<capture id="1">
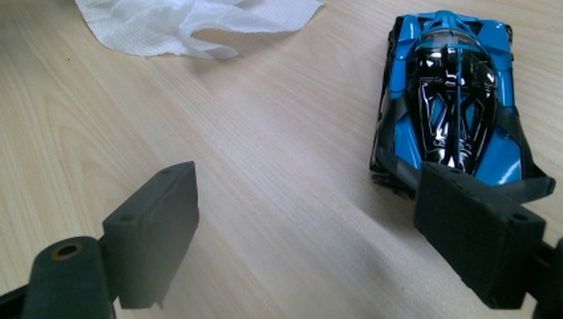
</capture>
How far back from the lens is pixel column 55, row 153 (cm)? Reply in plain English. Pixel column 55, row 153 is at a depth of 19.3 centimeters.
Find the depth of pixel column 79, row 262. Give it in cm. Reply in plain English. The depth of pixel column 79, row 262 is 5.6 centimeters.
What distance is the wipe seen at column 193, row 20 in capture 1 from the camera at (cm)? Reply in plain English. The image puts the wipe seen at column 193, row 20 in capture 1 at a depth of 20.4 centimeters.
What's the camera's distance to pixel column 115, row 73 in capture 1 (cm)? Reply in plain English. Relative to the camera, pixel column 115, row 73 in capture 1 sits at a depth of 22.8 centimeters.
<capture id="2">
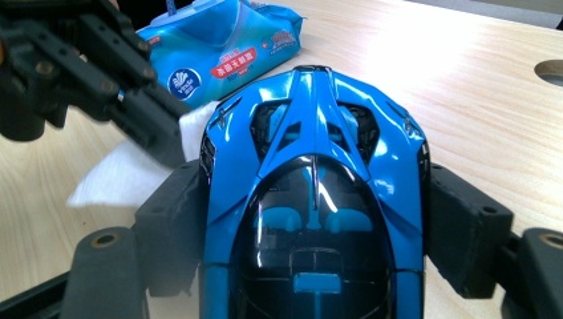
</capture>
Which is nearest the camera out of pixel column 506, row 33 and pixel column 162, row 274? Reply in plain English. Comparing pixel column 506, row 33 and pixel column 162, row 274, the smaller distance from the camera belongs to pixel column 162, row 274.
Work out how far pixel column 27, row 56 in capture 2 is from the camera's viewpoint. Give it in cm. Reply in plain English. Seen from the camera, pixel column 27, row 56 in capture 2 lies at a depth of 11.3 centimeters.
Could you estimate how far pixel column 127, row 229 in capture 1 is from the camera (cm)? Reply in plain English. In camera coordinates, pixel column 127, row 229 in capture 1 has a depth of 6.2 centimeters.
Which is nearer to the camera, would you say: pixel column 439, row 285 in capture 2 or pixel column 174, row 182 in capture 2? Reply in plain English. Of the two, pixel column 439, row 285 in capture 2 and pixel column 174, row 182 in capture 2, the one nearest the camera is pixel column 174, row 182 in capture 2.
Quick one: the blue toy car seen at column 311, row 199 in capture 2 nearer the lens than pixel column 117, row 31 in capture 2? Yes
